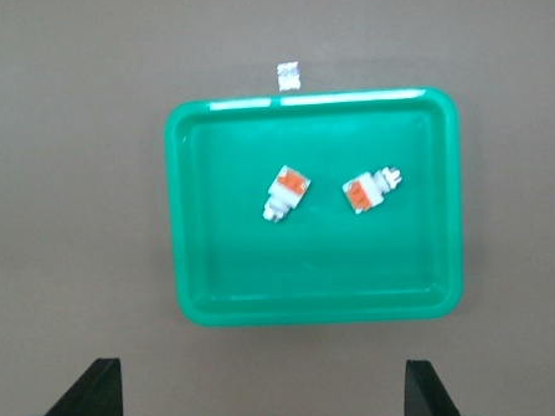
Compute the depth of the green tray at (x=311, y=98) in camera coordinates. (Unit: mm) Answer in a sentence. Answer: The green tray at (x=311, y=98) appears at a camera distance of 536mm.
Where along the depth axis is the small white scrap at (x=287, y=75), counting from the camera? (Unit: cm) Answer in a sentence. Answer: Along the camera's viewing axis, the small white scrap at (x=287, y=75) is 55.7cm out.
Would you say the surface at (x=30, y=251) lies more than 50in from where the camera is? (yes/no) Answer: No
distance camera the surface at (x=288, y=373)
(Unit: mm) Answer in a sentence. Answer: Relative to the camera, the surface at (x=288, y=373) sits at a depth of 604mm.
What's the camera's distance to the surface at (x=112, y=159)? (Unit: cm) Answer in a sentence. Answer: The camera sees the surface at (x=112, y=159) at a depth of 58.8cm.
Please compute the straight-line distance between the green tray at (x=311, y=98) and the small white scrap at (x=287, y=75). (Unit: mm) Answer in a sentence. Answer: The Euclidean distance from the green tray at (x=311, y=98) to the small white scrap at (x=287, y=75) measures 47mm.
